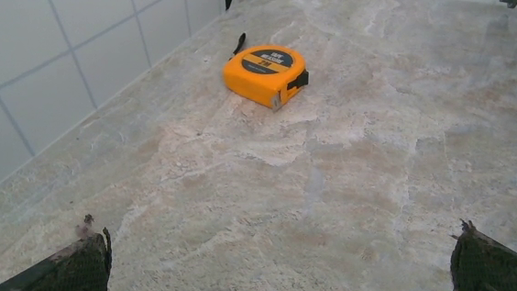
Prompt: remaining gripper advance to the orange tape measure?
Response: 18.6 centimeters

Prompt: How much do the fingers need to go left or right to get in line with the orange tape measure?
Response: 1.0 centimeters left

